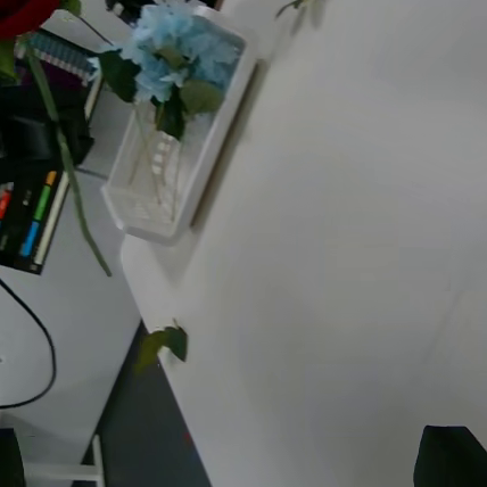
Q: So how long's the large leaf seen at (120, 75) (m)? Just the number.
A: 0.079
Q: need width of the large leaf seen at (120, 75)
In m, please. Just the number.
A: 0.055
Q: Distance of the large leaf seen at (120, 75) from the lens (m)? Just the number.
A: 0.773
